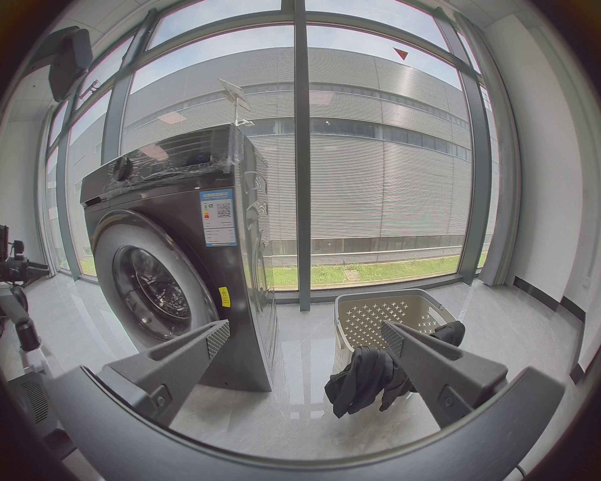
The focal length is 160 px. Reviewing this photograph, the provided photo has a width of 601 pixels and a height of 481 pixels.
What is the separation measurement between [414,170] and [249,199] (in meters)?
1.096

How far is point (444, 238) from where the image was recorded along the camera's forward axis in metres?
1.058

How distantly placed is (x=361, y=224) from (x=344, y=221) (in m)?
0.114

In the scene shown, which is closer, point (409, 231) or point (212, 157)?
point (212, 157)

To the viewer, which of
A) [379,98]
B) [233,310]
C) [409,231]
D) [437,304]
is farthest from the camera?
[409,231]

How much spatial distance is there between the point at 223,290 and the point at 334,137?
0.946m

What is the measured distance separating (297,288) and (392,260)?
2.341 feet

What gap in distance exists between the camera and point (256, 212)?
1.441 ft

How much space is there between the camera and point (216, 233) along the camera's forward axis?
29.7 cm

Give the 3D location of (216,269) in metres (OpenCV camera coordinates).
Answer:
(-0.177, 0.063, 0.318)

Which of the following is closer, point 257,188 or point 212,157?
point 212,157

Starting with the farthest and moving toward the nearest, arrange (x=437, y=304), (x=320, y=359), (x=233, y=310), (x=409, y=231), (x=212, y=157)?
(x=409, y=231), (x=320, y=359), (x=437, y=304), (x=233, y=310), (x=212, y=157)

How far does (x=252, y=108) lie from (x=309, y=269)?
0.997 m

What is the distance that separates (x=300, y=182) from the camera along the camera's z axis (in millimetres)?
764

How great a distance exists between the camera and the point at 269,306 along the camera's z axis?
57.9 centimetres

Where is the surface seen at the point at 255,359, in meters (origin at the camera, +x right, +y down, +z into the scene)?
(-0.130, 0.349, 0.402)

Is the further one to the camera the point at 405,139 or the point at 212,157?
the point at 405,139

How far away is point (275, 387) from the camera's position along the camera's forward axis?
502 millimetres

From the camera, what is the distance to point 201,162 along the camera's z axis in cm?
25.1

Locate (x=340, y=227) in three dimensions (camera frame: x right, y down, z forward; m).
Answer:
(0.248, -0.076, 0.998)

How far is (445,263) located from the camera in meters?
1.128

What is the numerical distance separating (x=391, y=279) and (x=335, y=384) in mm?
1017

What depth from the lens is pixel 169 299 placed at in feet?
1.422
